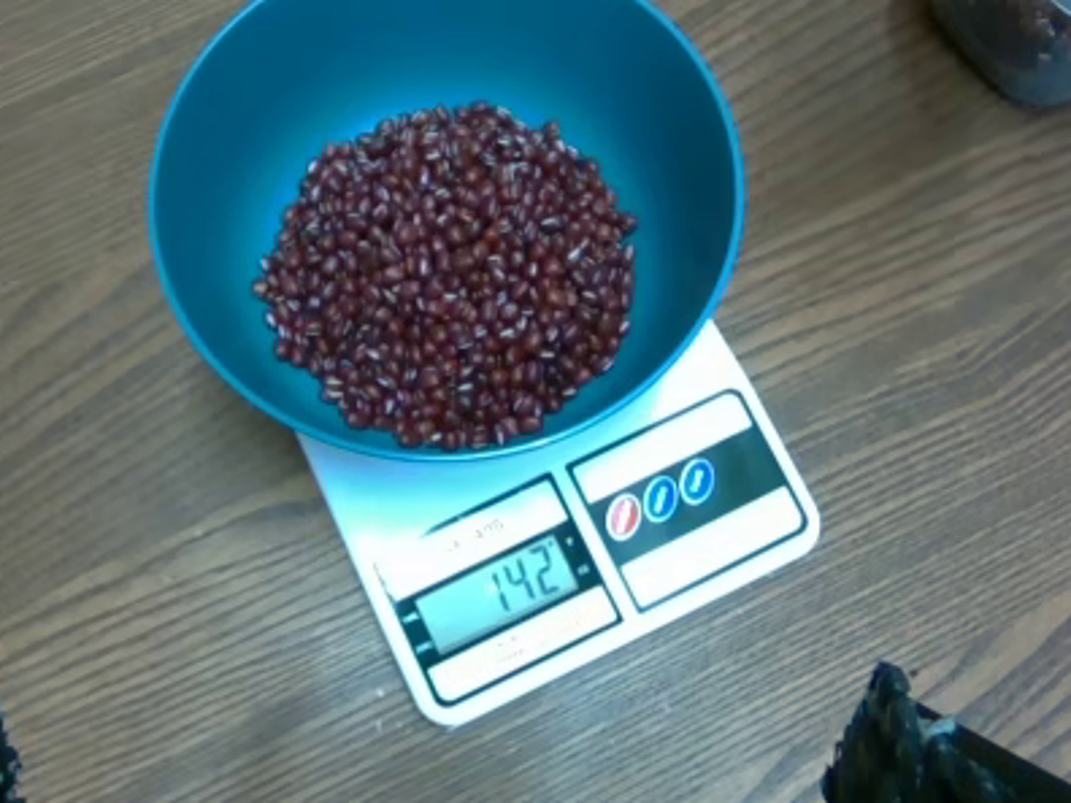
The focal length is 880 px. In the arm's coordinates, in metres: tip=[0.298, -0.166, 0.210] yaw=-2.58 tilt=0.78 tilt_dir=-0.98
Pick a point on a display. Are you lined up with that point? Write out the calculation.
Display: pixel (523, 582)
Spot straight below the gripper: (449, 725)
Error right in the image ≈ 0.025 m
Error up in the image ≈ 0.046 m
Image right, in the arm's axes = (cos(yaw), sin(yaw)) = (cos(-2.58), sin(-2.58)) = (-0.846, -0.533)
Image up, in the arm's axes = (-sin(yaw), cos(yaw)) = (0.533, -0.846)
Move = error right × image right + error up × image up = 0.025 × (-0.846, -0.533) + 0.046 × (0.533, -0.846) = (0.003, -0.052) m
Target = tip + move = (0.298, -0.166) + (0.003, -0.052) = (0.301, -0.218) m
Distance to move = √(0.003² + (-0.052)²) = 0.052 m
Lined up (within 0.02 m)? 0.052 ≥ 0.02, so no
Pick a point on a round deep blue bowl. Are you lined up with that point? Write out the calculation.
Round deep blue bowl: pixel (431, 20)
Spot straight below the gripper: (449, 725)
Error right in the image ≈ -0.006 m
Error up in the image ≈ 0.223 m
Image right, in the arm's axes = (cos(yaw), sin(yaw)) = (cos(-2.58), sin(-2.58)) = (-0.846, -0.533)
Image up, in the arm's axes = (-sin(yaw), cos(yaw)) = (0.533, -0.846)
Move = error right × image right + error up × image up = -0.006 × (-0.846, -0.533) + 0.223 × (0.533, -0.846) = (0.124, -0.185) m
Target = tip + move = (0.298, -0.166) + (0.124, -0.185) = (0.422, -0.351) m
Distance to move = √(0.124² + (-0.185)²) = 0.223 m
Lined up (within 0.02 m)? 0.223 ≥ 0.02, so no
